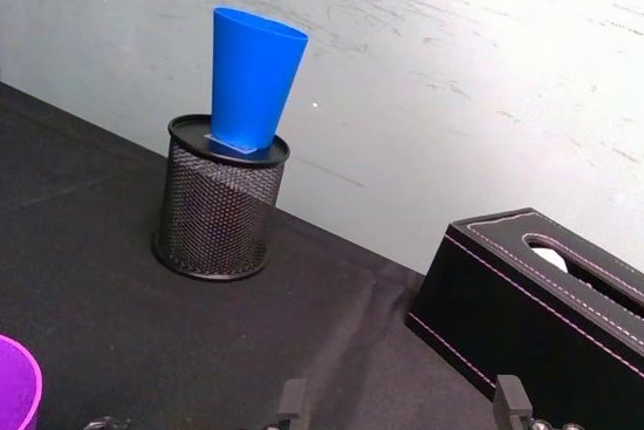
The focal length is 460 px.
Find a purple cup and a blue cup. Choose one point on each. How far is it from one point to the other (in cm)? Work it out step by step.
Purple cup: pixel (15, 367), depth ≈ 15.3 cm
Blue cup: pixel (258, 50), depth ≈ 28.7 cm
Offset in the image plane ≈ 16.9 cm
Depth offset = 28.7 - 15.3 = 13.4 cm
Distance = √(offset in the image plane² + depth offset²) = √(16.9² + 13.4²) = 21.6 cm
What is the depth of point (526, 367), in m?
0.30
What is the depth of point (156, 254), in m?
0.34
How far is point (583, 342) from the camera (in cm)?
26.9
